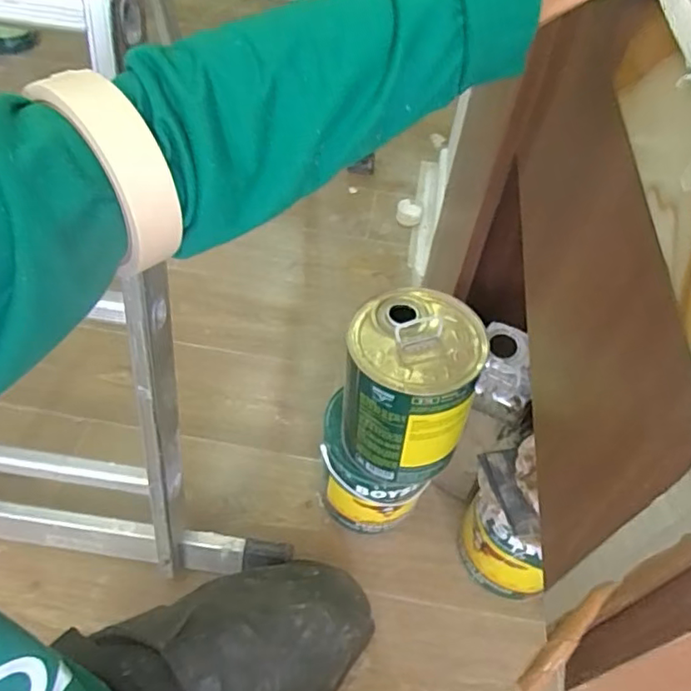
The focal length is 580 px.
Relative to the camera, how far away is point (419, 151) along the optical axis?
1689 millimetres

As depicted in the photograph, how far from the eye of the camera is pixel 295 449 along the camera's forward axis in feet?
3.362

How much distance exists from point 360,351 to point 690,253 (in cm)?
44.0

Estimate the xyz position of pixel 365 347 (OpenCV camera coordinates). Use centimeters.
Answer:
(2.3, 0.2, 66.1)

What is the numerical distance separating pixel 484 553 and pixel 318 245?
0.817 m

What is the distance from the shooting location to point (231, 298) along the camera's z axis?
4.147 feet

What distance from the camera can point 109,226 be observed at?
0.258 metres

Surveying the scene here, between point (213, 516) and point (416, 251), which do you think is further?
point (416, 251)

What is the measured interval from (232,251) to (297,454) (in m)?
0.547

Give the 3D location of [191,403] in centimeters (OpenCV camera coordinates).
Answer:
(-28.1, 10.5, 106.2)

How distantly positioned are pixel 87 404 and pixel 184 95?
93.1 cm

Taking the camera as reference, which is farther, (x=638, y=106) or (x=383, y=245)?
(x=383, y=245)

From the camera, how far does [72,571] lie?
2.834 ft

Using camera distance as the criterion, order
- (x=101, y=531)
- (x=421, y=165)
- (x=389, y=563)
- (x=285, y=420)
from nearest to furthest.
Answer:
(x=101, y=531) → (x=389, y=563) → (x=285, y=420) → (x=421, y=165)

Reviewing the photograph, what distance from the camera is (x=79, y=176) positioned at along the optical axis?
0.240 meters

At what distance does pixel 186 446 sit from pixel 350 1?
860 mm

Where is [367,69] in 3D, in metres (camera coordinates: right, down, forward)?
(0.011, -0.132, 0.280)

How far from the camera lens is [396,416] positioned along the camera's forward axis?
65.7 cm

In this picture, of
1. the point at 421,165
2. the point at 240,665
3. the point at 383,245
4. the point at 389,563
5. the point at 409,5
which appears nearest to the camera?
the point at 409,5

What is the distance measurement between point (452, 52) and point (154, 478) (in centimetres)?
59.7

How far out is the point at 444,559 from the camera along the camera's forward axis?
0.917 metres

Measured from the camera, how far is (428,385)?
24.78 inches

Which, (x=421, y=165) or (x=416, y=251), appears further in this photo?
(x=421, y=165)
